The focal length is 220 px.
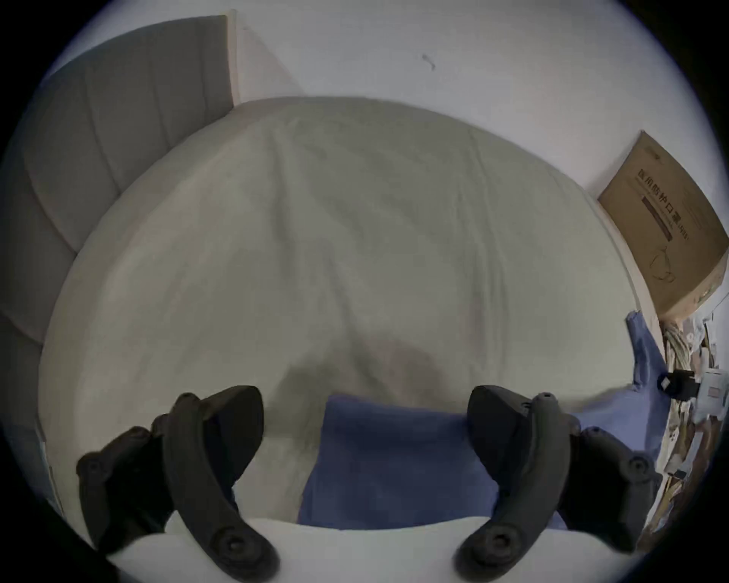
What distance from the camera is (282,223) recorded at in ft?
0.536

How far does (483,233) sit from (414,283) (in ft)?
0.350

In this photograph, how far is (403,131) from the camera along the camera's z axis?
314 mm

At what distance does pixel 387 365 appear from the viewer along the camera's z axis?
0.385 ft

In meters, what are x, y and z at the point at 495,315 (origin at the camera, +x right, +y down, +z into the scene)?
(0.098, 0.017, 0.143)

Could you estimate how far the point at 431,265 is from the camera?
15.8 cm

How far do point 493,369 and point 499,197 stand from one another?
9.28 inches

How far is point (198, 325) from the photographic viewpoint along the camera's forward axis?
11.3cm

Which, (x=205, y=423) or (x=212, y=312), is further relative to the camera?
(x=212, y=312)

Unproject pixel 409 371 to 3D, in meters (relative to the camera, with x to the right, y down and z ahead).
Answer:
(0.026, 0.045, 0.117)

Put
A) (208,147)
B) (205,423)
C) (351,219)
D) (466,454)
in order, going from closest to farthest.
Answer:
(205,423) → (466,454) → (351,219) → (208,147)

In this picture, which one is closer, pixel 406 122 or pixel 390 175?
pixel 390 175

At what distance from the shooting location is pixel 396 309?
136 mm

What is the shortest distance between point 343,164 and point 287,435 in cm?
25.9

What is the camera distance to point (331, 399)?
0.334ft

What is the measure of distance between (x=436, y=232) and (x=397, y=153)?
159mm

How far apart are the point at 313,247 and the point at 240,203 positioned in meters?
0.098

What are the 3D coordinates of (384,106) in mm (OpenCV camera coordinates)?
(50, -487, 425)

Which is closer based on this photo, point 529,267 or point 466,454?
point 466,454

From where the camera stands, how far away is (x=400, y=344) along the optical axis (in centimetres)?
12.4

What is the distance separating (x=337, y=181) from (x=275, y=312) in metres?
0.150

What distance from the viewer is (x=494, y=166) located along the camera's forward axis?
303mm

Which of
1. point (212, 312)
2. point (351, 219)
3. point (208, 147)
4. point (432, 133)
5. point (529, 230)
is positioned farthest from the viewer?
point (432, 133)
